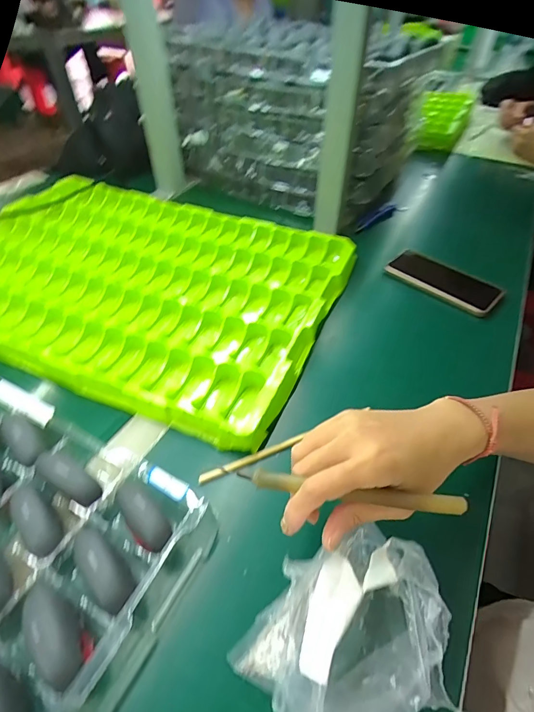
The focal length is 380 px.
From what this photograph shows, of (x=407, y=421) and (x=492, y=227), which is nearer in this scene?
(x=407, y=421)

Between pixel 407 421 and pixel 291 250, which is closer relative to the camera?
pixel 407 421

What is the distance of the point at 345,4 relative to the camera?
1.526ft

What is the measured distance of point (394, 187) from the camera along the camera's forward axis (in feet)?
2.673

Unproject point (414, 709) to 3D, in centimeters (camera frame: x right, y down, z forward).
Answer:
(8.7, 20.8, 22.2)

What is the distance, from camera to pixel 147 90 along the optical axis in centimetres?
64.4

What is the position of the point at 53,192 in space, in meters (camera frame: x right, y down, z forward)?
(-0.382, -0.293, 0.679)

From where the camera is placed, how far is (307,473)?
0.264m

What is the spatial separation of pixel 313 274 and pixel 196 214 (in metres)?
0.253

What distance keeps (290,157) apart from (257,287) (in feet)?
0.996

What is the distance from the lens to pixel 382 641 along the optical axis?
0.256m

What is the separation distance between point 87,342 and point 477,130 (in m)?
1.151

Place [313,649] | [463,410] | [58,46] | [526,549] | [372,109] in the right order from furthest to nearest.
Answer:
[58,46] > [526,549] > [372,109] > [463,410] > [313,649]

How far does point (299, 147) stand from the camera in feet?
2.115

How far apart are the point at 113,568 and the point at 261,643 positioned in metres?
0.114

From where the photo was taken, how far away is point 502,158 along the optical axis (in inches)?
36.12

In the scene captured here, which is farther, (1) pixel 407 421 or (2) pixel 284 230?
(2) pixel 284 230

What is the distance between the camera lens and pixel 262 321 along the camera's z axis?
1.531 feet

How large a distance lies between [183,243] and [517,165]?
837 mm

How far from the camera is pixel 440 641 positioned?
247 millimetres

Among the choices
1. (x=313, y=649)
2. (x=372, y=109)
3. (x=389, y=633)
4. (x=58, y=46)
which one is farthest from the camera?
(x=58, y=46)

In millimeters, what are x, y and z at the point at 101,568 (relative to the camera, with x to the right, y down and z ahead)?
(-114, 147, 261)

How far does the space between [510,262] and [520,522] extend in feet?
2.355
